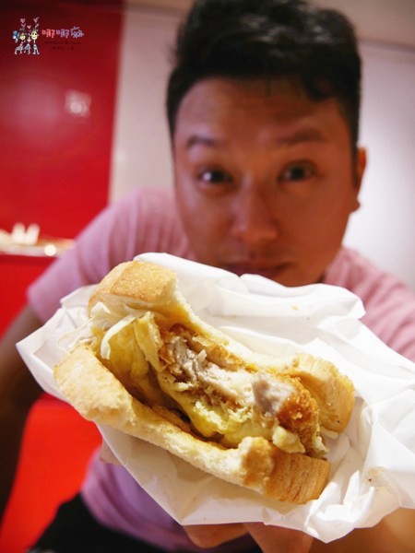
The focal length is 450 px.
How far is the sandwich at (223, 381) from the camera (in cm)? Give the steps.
Endpoints: (88, 302), (346, 427)
Real size ≈ 15.2 cm
Size in the image = √((346 − 88)² + (427 − 302)²) = 287 px
Distance = focal length × real size ÷ size in the image = 450 × 15.2 ÷ 287 = 23.8 cm
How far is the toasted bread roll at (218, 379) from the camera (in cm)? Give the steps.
Endpoints: (88, 299), (347, 426)
Real size ≈ 15.3 cm
Size in the image = √((347 − 88)² + (426 − 299)²) = 288 px
Distance = focal length × real size ÷ size in the image = 450 × 15.3 ÷ 288 = 23.9 cm
